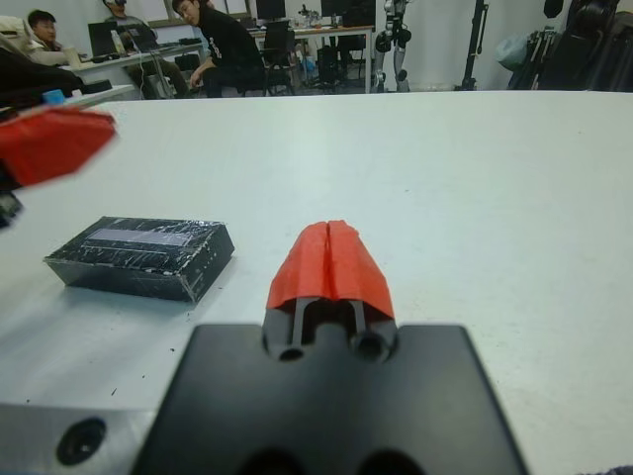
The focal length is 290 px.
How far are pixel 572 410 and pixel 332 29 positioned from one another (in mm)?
2985

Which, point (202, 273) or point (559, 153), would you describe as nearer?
point (202, 273)

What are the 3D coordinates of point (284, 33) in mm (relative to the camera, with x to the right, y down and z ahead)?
(-313, -1669, 2196)

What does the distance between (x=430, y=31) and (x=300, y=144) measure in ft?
9.759

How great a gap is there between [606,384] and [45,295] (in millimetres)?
329

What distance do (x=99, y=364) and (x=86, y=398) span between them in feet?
0.063

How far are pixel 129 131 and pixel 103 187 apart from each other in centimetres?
29.7

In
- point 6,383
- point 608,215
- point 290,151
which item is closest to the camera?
point 6,383

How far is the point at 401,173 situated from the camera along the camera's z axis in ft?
1.068

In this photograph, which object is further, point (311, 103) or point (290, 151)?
point (311, 103)

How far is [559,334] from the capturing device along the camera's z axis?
151 millimetres

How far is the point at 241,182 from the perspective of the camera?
334 mm

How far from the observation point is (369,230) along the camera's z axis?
240 mm

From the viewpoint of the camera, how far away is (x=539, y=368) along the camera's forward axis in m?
0.138

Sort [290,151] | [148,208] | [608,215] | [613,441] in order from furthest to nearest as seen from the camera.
[290,151], [148,208], [608,215], [613,441]

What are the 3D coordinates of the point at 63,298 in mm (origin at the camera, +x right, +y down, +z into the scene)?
(-177, 28, 197)

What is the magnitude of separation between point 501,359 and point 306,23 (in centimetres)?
343.1

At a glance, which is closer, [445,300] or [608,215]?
[445,300]

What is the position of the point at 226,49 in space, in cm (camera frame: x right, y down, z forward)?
(-66.9, -137.8, 196.0)

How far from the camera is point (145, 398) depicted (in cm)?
13.8

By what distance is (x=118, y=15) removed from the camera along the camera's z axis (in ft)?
7.938

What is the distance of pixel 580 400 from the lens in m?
0.124

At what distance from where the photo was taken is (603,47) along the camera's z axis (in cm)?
111.7
